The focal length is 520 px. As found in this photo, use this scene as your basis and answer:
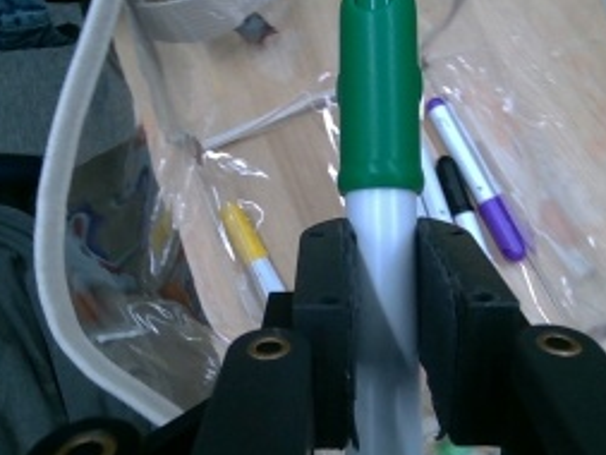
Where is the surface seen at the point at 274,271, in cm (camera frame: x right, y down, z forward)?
(-1.8, 2.9, 34.9)

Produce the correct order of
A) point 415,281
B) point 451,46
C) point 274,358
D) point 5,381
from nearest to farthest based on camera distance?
1. point 274,358
2. point 415,281
3. point 5,381
4. point 451,46

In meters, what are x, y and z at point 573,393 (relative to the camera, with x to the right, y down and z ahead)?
(0.033, 0.020, 0.061)

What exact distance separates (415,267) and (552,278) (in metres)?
0.281

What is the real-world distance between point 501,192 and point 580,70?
5.43 inches

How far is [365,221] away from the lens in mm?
116

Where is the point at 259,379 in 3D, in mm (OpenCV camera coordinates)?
(-5, 20, 68)

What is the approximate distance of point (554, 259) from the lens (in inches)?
14.08

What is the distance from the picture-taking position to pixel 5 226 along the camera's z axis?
410 millimetres

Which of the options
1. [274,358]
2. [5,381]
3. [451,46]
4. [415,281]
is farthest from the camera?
[451,46]

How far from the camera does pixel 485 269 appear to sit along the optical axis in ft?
0.288

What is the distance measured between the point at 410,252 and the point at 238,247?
0.833ft

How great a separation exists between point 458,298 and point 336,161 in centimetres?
30.8

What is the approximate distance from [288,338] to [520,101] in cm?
38.3

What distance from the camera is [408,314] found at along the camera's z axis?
11.0cm

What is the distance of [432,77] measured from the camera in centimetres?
40.4

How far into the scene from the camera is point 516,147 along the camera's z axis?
385 mm

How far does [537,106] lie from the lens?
15.57 inches

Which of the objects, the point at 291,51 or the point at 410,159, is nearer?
the point at 410,159

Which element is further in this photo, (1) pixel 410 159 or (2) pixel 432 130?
(2) pixel 432 130

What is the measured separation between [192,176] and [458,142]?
194mm

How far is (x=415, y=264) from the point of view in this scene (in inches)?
4.59

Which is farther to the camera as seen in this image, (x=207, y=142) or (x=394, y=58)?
(x=207, y=142)
